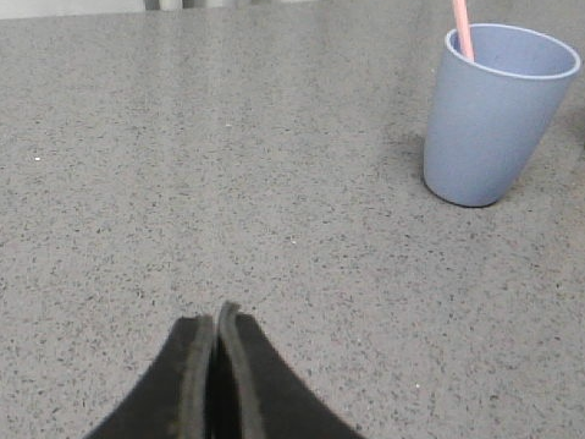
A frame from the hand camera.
length of the blue cup: 12cm
